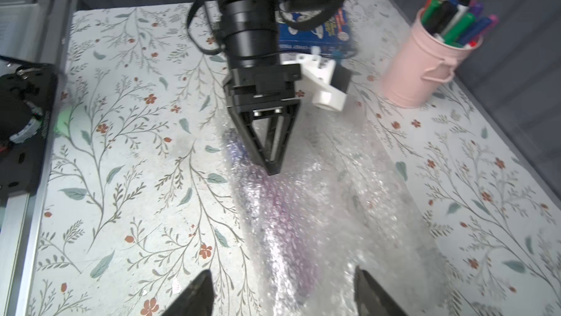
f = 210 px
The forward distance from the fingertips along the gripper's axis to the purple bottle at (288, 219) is 0.156 metres.
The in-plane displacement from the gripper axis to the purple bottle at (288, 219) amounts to 0.001 metres to the right and 0.098 metres down.
